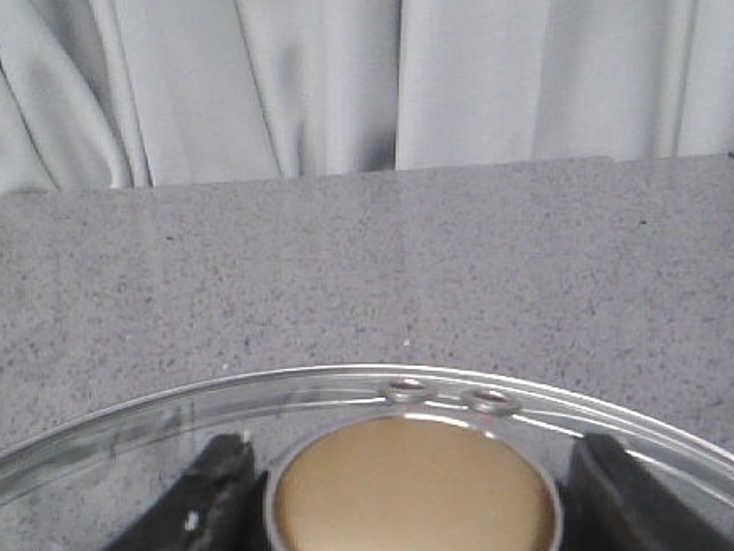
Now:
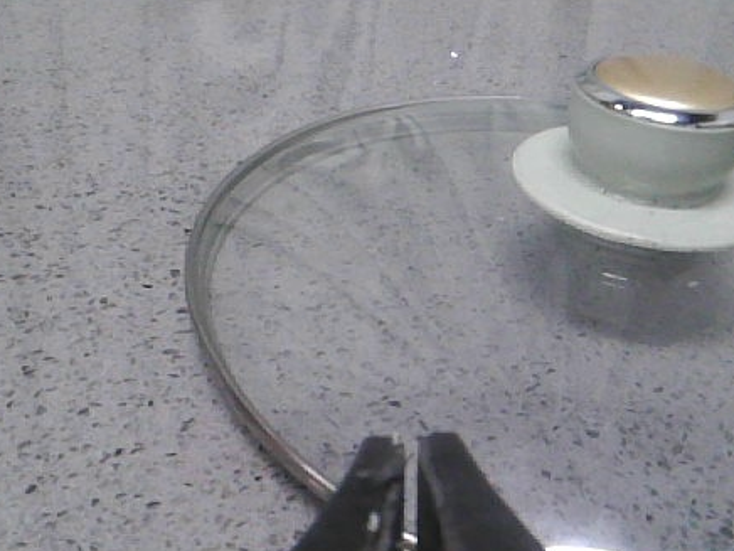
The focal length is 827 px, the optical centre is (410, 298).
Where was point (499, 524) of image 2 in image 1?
on the gripper
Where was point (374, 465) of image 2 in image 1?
on the gripper
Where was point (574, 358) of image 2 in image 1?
out of view
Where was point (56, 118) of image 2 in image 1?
out of view
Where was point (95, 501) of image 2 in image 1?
out of view
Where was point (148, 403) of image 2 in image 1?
out of view
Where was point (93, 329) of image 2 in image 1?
out of view
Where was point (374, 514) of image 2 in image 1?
on the gripper
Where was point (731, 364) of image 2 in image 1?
out of view
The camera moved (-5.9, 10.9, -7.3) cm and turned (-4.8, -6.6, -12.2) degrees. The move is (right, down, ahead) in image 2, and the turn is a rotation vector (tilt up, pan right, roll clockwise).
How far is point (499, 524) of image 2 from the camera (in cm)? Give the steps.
In image 1: it moves with the camera, so can't triangulate
Estimated depth ≈ 8.6 cm
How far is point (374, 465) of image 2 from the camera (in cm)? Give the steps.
In image 1: it moves with the camera, so can't triangulate
Estimated depth ≈ 10.0 cm
